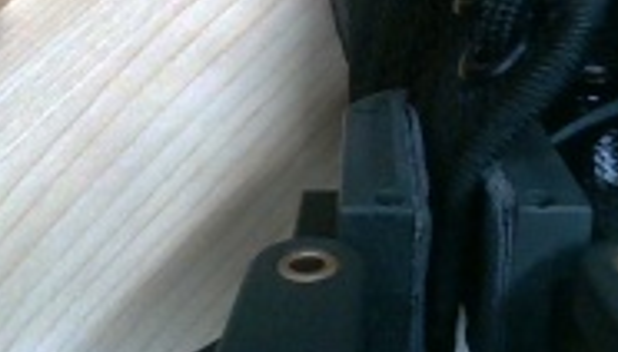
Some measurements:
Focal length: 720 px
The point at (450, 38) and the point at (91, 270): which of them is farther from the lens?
the point at (91, 270)
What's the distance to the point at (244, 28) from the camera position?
8.1 in
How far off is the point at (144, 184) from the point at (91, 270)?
1.0 in
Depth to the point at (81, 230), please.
7.7 in
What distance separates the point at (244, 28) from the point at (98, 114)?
1.8 in
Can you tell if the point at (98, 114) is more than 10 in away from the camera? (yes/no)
no
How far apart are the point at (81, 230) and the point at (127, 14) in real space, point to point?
2.5 in
